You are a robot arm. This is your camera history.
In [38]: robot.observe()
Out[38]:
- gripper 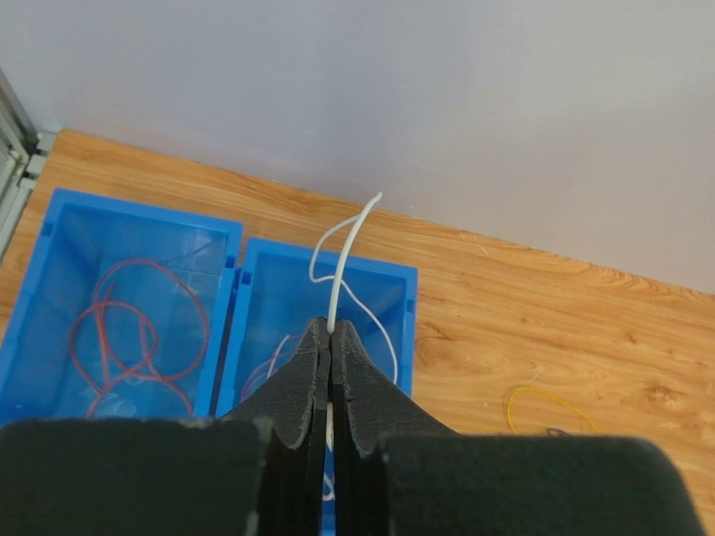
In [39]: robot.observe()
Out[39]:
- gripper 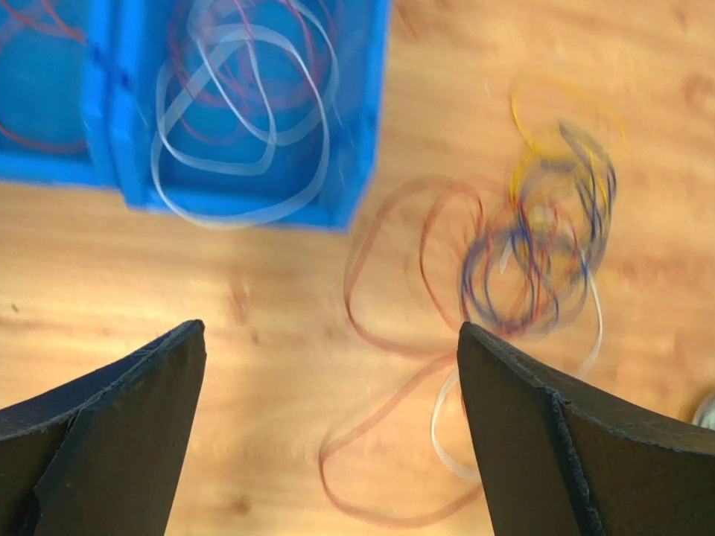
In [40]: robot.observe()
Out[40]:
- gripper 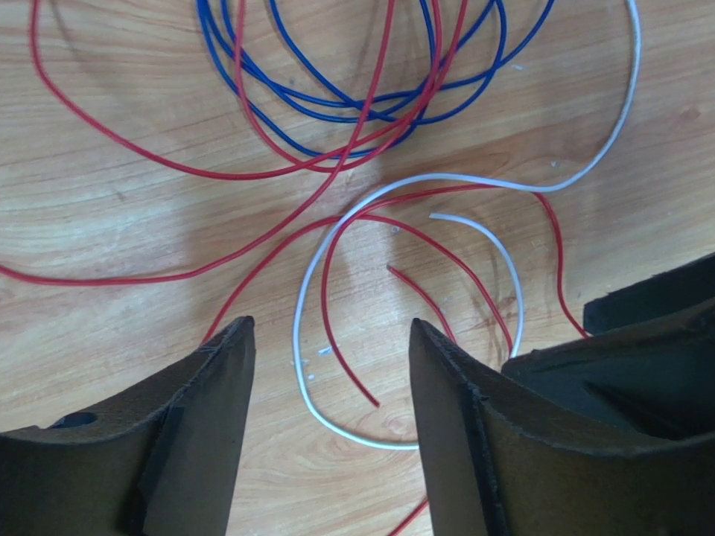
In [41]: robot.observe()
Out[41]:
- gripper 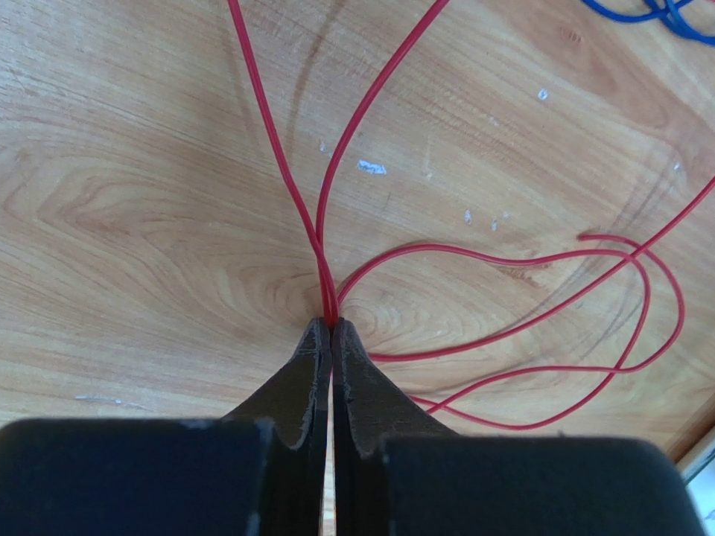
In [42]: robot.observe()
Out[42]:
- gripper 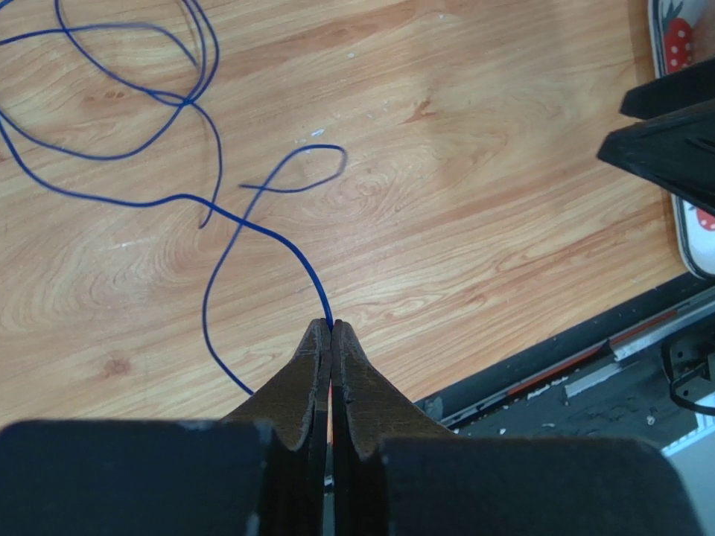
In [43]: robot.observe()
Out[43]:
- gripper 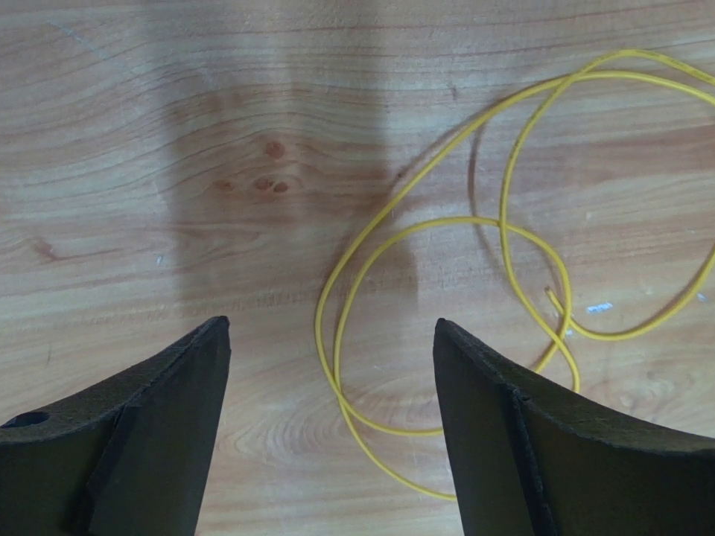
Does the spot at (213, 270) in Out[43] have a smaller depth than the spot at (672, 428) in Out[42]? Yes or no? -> yes
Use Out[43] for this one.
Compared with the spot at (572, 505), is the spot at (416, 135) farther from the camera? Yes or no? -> yes
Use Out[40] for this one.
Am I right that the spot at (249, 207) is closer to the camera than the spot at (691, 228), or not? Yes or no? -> yes
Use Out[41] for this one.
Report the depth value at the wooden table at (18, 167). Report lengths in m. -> 0.101 metres
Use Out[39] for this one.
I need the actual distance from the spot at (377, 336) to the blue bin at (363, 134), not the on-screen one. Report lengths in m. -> 0.190 metres
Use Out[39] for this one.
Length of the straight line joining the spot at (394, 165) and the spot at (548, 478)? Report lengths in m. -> 0.354 metres
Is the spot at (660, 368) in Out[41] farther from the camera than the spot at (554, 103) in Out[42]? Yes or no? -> no
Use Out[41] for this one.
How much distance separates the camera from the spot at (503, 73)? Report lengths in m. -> 0.132 metres
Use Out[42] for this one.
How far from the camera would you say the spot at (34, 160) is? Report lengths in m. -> 0.266 metres
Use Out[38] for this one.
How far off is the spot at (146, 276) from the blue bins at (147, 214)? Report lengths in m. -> 0.109 metres
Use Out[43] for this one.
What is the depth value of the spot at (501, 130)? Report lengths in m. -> 0.144 metres
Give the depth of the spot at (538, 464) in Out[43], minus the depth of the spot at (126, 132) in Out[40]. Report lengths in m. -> -0.081 metres
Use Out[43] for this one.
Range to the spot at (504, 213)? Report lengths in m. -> 0.155 metres
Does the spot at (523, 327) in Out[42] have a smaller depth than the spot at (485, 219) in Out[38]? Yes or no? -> yes
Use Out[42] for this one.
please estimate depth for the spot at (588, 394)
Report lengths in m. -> 0.423 metres
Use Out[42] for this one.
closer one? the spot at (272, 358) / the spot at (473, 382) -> the spot at (272, 358)
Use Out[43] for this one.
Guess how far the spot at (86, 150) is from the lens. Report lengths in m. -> 0.133 metres
